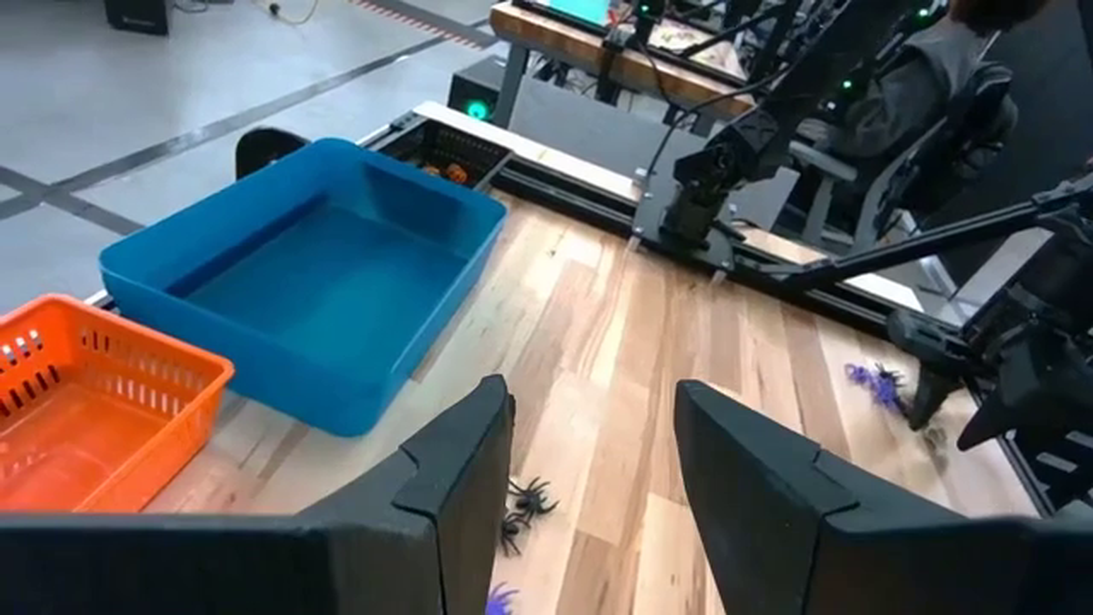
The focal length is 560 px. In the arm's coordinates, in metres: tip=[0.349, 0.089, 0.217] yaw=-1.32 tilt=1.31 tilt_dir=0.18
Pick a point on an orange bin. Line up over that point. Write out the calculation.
Orange bin: pixel (77, 402)
Spot straight below the gripper: below the image
Offset right in the image ≈ -0.235 m
Offset up in the image ≈ 0.147 m
Image right, in the arm's axes = (cos(yaw), sin(yaw)) = (cos(-1.32), sin(-1.32)) = (0.248, -0.969)
Image up, in the arm's axes = (-sin(yaw), cos(yaw)) = (0.969, 0.248)
Move = offset right × image right + offset up × image up = -0.235 × (0.248, -0.969) + 0.147 × (0.969, 0.248) = (0.084, 0.264) m
New position = tip + move = (0.349, 0.089) + (0.084, 0.264) = (0.433, 0.353) m
Length of the move = √(0.084² + 0.264²) = 0.277 m
Already lined up (within 0.02 m)? 0.277 ≥ 0.02, so no
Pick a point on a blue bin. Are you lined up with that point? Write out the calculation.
Blue bin: pixel (325, 281)
Spot straight below the gripper: below the image
Offset right in the image ≈ -0.148 m
Offset up in the image ≈ 0.307 m
Image right, in the arm's axes = (cos(yaw), sin(yaw)) = (cos(-1.32), sin(-1.32)) = (0.248, -0.969)
Image up, in the arm's axes = (-sin(yaw), cos(yaw)) = (0.969, 0.248)
Move = offset right × image right + offset up × image up = -0.148 × (0.248, -0.969) + 0.307 × (0.969, 0.248) = (0.261, 0.220) m
New position = tip + move = (0.349, 0.089) + (0.261, 0.220) = (0.610, 0.309) m
Length of the move = √(0.261² + 0.220²) = 0.341 m
Lined up (within 0.02 m)? 0.341 ≥ 0.02, so no
